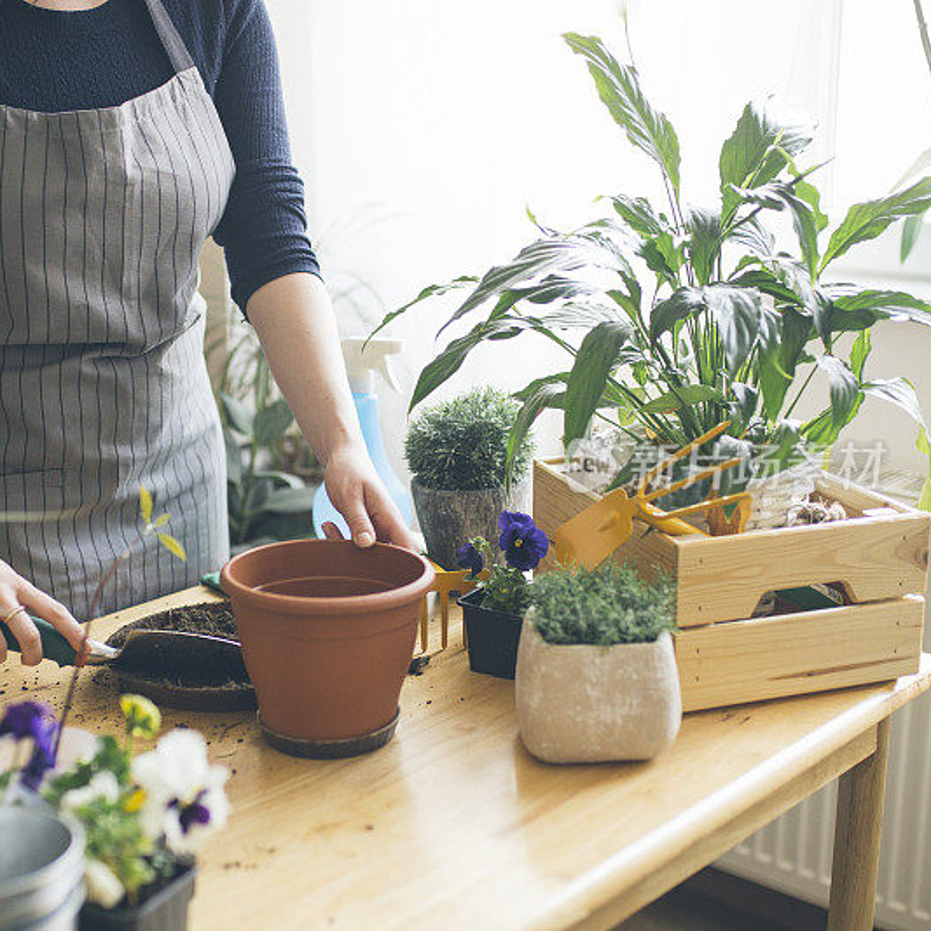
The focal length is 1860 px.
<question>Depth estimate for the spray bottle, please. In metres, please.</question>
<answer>It's about 2.06 m away.</answer>
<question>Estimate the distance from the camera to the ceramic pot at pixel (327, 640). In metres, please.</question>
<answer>1.49 m, roughly.</answer>
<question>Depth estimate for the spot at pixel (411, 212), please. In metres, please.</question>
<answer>Depth: 2.66 m.</answer>
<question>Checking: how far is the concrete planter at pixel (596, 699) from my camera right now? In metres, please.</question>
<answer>That's 1.49 m.</answer>
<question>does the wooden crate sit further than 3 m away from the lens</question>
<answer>Nope.</answer>
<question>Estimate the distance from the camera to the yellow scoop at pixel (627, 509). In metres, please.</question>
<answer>Depth: 1.62 m.</answer>
